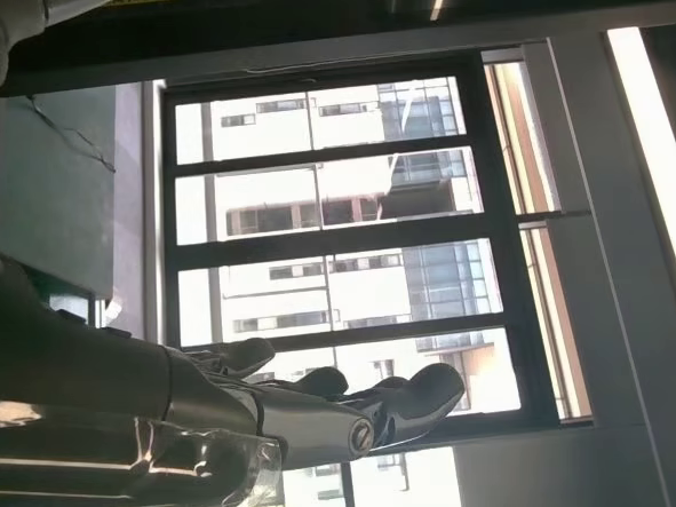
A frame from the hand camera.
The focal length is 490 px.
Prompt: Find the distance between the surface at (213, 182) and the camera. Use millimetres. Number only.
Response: 2798

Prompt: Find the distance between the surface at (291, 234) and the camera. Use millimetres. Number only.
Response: 2670

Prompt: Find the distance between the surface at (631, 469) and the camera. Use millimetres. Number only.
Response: 2169

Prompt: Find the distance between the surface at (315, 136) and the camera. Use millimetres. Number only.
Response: 2861

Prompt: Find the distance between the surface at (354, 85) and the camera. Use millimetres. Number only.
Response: 2945

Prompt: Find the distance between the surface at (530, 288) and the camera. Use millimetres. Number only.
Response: 2531

